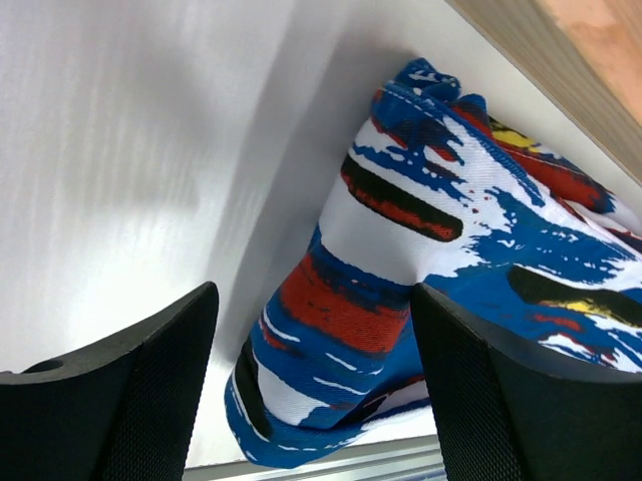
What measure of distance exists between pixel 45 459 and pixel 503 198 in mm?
146

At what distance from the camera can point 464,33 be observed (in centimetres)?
18.1

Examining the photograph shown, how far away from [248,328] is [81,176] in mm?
116

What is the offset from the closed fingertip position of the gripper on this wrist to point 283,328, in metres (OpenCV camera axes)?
(-0.012, 0.015, 0.005)

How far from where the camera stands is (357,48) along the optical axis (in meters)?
0.17

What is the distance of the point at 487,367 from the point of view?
8.4 centimetres

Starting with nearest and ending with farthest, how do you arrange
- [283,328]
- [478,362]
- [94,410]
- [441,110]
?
1. [94,410]
2. [478,362]
3. [441,110]
4. [283,328]

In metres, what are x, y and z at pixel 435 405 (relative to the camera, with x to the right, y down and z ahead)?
(0.035, 0.050, 0.120)

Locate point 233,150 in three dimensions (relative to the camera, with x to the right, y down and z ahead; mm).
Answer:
(-38, -39, 166)

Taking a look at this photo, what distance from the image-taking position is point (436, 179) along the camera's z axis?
5.37 inches

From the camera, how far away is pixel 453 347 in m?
0.10

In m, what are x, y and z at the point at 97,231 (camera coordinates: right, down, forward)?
(-0.093, -0.004, 0.162)

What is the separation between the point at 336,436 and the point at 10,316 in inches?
5.93

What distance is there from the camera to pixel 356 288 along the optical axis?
14.6cm

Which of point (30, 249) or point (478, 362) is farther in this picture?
point (30, 249)

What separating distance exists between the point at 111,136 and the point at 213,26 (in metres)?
0.06

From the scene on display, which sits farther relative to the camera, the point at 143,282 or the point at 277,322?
the point at 143,282

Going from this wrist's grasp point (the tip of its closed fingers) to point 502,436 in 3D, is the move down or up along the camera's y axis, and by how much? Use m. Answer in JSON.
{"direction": "down", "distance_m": 0.020}

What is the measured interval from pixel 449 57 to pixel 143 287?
0.590ft

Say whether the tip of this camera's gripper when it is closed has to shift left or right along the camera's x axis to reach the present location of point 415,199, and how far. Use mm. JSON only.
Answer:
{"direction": "right", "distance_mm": 36}

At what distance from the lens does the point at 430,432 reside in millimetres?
398

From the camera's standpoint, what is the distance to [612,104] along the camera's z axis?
0.585 feet

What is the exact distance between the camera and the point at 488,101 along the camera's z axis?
0.21 metres

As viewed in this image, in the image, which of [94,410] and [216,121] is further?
[216,121]

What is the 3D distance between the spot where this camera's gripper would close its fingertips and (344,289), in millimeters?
12

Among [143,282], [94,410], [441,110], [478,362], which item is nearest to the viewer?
[94,410]

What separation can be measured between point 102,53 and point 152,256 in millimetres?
83
